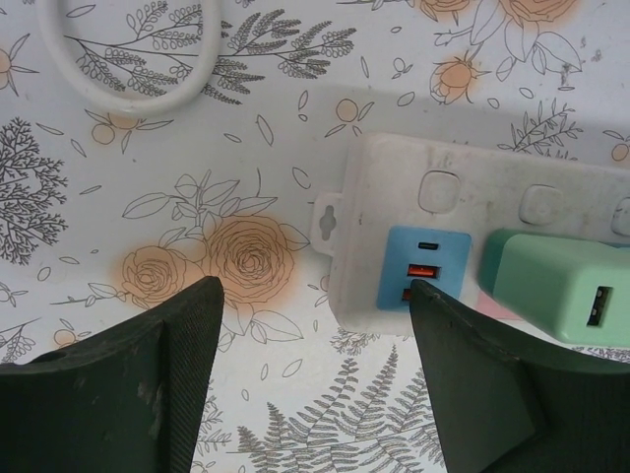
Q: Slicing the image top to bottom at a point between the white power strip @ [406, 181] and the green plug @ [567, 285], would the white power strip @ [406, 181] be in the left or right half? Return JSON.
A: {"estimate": "left"}
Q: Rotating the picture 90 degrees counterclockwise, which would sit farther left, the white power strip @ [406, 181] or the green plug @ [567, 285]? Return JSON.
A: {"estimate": "the white power strip"}
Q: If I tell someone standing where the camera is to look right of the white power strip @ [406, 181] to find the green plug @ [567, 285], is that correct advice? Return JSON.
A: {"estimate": "yes"}
